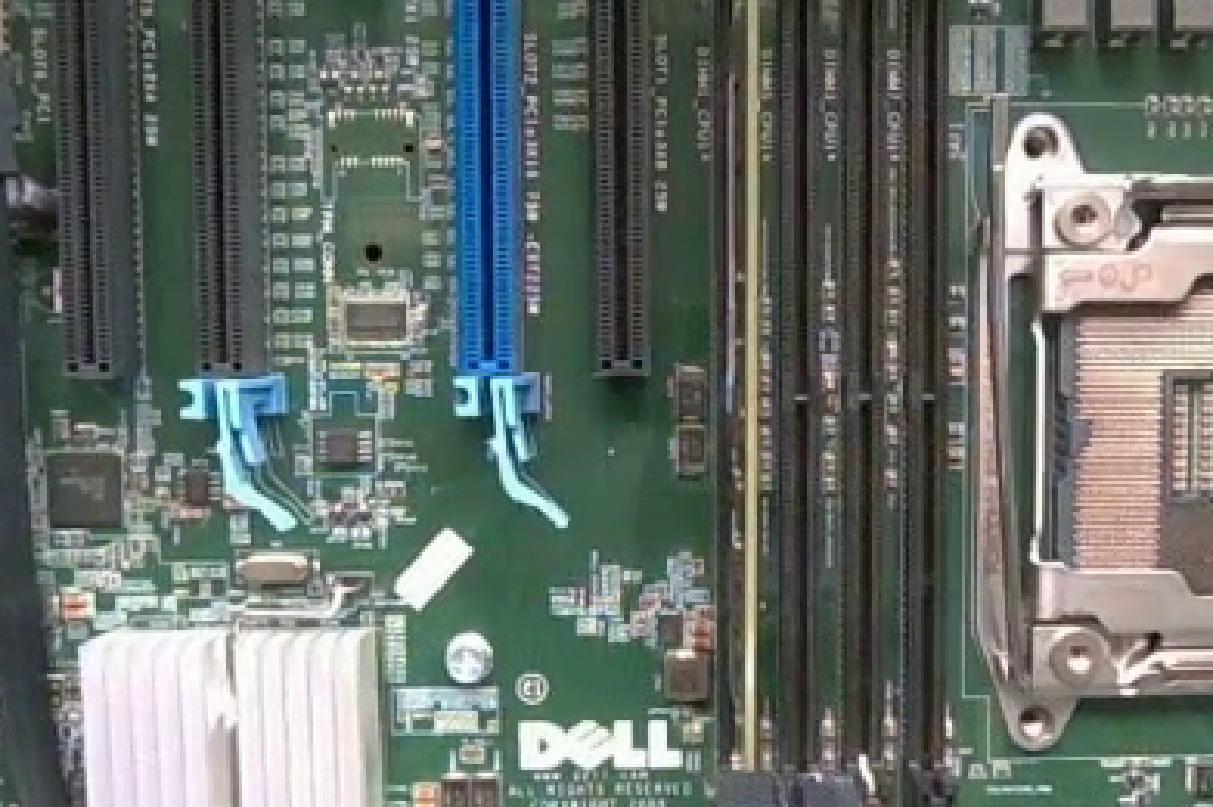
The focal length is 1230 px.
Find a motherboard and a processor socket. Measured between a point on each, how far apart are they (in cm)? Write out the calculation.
Motherboard: pixel (497, 609), depth ≈ 19.9 cm
Processor socket: pixel (1211, 426), depth ≈ 19.9 cm
Offset in the image plane ≈ 12.0 cm
Depth offset = 19.9 − 19.9 = 0.0 cm
Straight-line distance = √(offset in the image plane² + depth offset²) = √(12.0² + 0.0²) = 12.0 cm
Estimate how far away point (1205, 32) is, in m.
0.193
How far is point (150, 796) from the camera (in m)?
0.190
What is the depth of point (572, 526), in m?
0.199
